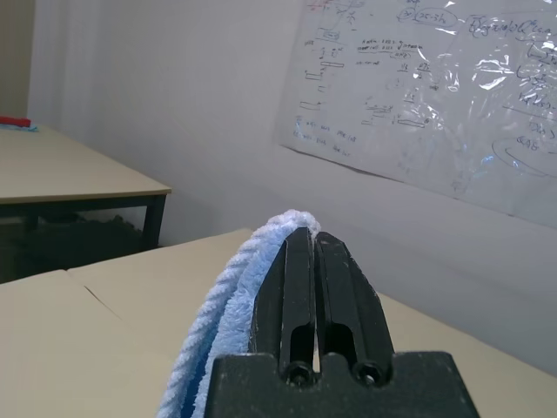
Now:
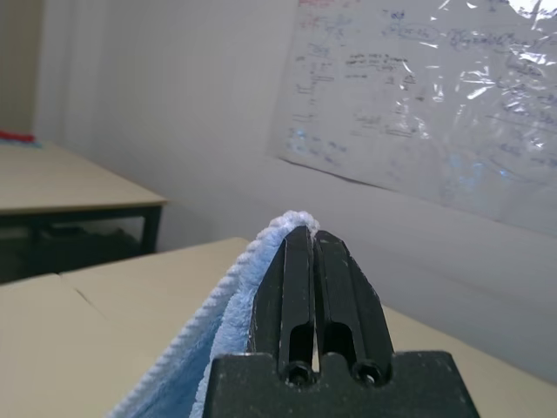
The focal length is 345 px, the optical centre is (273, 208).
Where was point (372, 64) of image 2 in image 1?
[385, 51]
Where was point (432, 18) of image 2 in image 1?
[450, 3]
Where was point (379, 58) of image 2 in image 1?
[393, 44]
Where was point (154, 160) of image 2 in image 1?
[154, 147]
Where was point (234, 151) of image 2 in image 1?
[238, 139]
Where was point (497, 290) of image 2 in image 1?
[507, 284]
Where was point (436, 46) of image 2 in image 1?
[453, 33]
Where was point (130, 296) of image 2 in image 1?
[140, 292]
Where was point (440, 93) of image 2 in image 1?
[456, 82]
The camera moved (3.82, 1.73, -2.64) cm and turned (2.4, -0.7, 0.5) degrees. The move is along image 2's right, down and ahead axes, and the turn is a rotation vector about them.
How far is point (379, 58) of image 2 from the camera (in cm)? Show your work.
Match in image 1: (393, 44)
Lens distortion: small
With the camera's turn undone = (393, 44) rotated by (-2.4, 0.7, -0.5) degrees = (394, 60)
Shift in x = 394 - 379 = 15 px
Pixels from centre = 394 - 273 = 121 px
Depth = (focal length · move right - pixels from centre · move ahead) / shift = (345 · 3.82 - 121 · (-2.64)) / 15 = (1317.9 - (-319.44)) / 15 = 1637.34 / 15 = 109.2 cm
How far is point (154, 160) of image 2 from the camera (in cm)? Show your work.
Match in image 1: (154, 147)
Lens distortion: small
With the camera's turn undone = (154, 147) rotated by (-2.4, 0.7, -0.5) degrees = (159, 163)
Shift in x = 159 - 154 = 5 px, too small to triangulate
Estimated depth ≈ 181.1 cm
